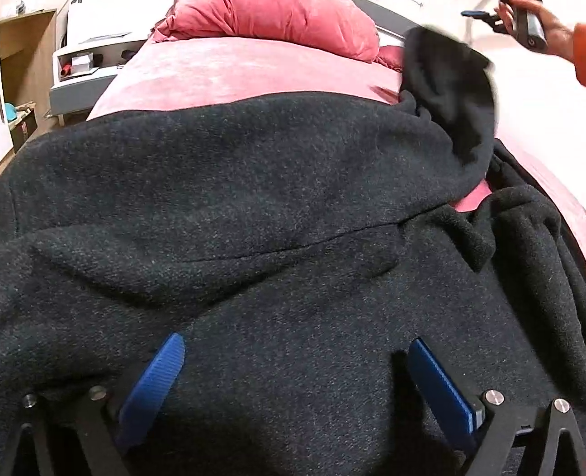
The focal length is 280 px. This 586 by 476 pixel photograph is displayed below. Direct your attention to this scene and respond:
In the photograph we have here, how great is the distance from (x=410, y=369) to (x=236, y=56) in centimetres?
57.7

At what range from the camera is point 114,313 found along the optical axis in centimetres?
8.4

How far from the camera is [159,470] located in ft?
0.194

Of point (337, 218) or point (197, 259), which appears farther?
point (337, 218)

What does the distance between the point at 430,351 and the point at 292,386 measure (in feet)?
0.175

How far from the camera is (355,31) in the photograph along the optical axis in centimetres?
85.0

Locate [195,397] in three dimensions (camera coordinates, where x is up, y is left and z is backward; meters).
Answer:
(-0.057, 0.035, -0.082)

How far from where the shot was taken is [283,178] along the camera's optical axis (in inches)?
5.05

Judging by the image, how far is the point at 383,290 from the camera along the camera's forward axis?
0.127 metres

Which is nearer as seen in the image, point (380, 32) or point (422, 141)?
point (422, 141)

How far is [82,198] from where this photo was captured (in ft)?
0.316

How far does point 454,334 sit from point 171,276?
5.20 inches

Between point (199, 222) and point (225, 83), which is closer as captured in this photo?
point (199, 222)

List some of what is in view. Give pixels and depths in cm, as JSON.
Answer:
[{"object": "pink-covered bed", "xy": [226, 71], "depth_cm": 36.3}, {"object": "dark grey coat", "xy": [253, 220], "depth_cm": 11.5}]

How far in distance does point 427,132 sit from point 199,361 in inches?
8.41

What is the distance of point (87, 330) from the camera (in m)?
0.076

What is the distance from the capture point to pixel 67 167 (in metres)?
0.091

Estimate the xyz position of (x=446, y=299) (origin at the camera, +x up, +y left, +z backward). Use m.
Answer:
(-0.032, -0.081, -0.128)
